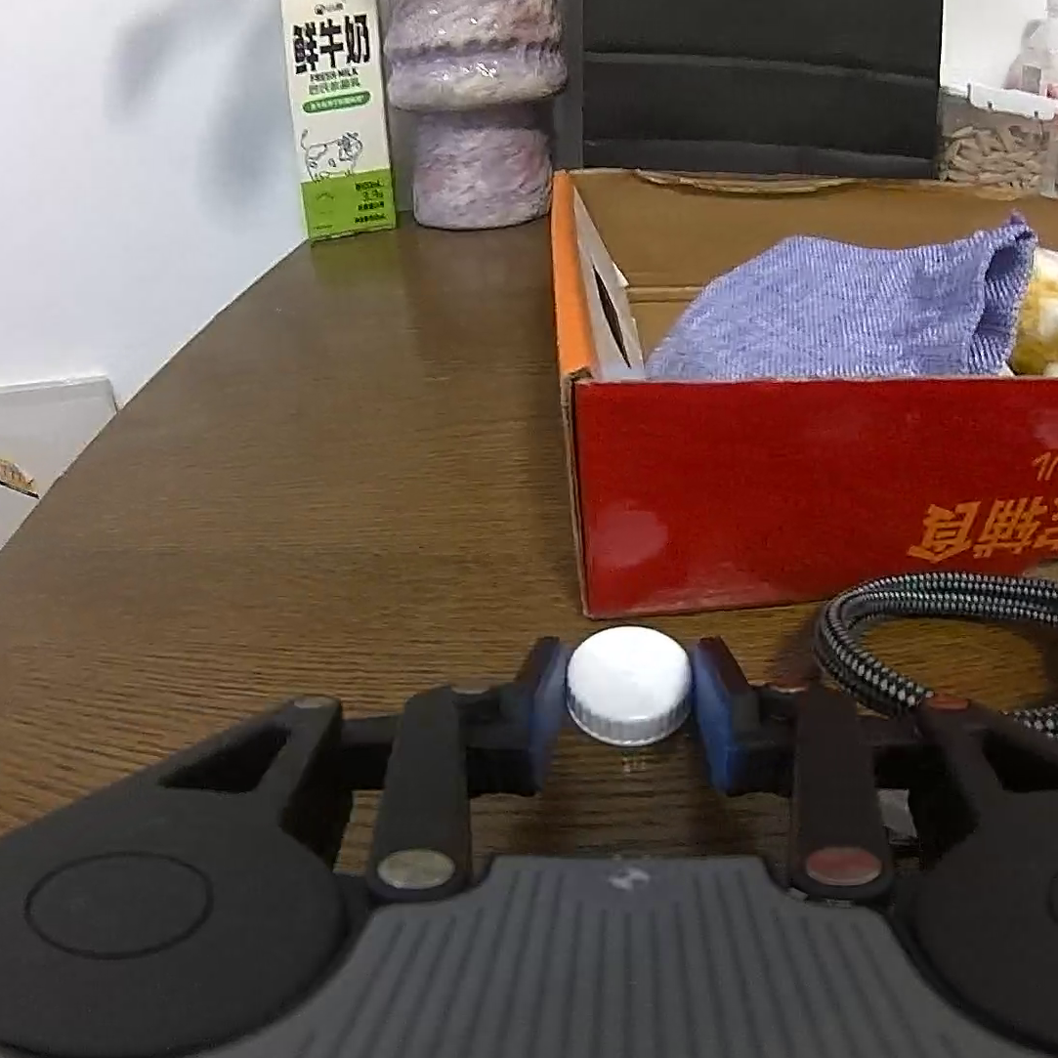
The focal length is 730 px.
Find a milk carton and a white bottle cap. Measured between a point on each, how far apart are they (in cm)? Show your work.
Milk carton: pixel (338, 92), depth ≈ 46.2 cm
White bottle cap: pixel (629, 685), depth ≈ 15.0 cm
Difference in the image plane ≈ 39.8 cm
Depth difference = 46.2 − 15.0 = 31.2 cm
Total distance = √(difference in the image plane² + depth difference²) = √(39.8² + 31.2²) = 50.6 cm
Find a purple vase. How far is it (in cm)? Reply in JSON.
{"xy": [475, 63], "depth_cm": 43.2}
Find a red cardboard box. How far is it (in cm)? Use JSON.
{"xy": [932, 497], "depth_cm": 17.5}
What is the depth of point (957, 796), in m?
0.07
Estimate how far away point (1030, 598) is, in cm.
17.3
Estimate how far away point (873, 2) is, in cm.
41.2
